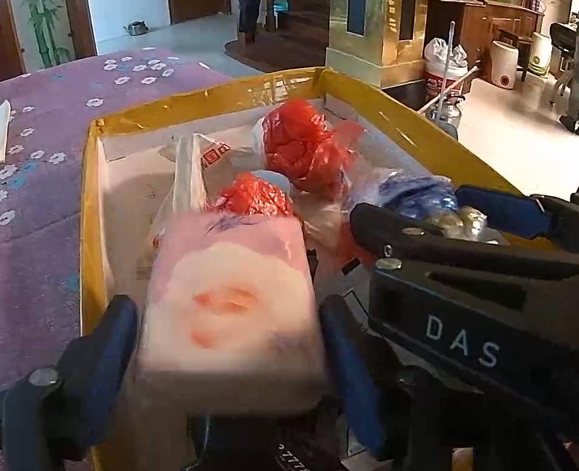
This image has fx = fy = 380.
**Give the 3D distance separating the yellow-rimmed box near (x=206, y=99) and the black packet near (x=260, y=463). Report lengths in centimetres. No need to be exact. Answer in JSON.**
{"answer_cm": 29}

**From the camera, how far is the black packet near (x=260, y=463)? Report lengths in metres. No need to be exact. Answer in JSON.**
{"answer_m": 0.10}

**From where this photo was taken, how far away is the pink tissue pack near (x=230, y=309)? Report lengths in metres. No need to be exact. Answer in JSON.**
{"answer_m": 0.10}

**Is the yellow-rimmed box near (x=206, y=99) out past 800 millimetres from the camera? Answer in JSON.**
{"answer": false}

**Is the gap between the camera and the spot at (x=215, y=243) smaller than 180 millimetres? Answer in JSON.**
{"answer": true}

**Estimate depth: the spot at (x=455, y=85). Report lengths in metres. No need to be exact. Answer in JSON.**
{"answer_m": 2.01}

